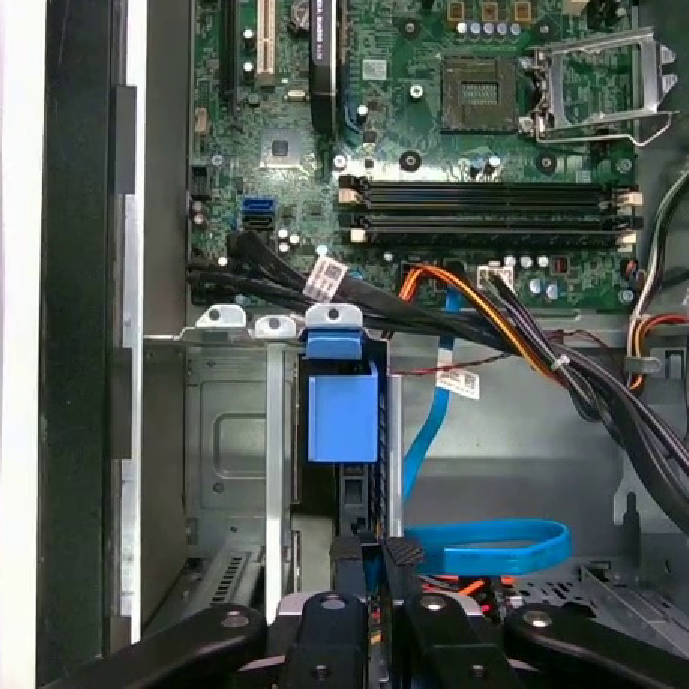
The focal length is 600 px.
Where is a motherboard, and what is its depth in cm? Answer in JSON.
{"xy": [370, 107], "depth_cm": 32.9}
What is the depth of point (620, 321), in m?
0.333
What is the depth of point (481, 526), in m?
0.221
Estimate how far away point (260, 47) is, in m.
0.313
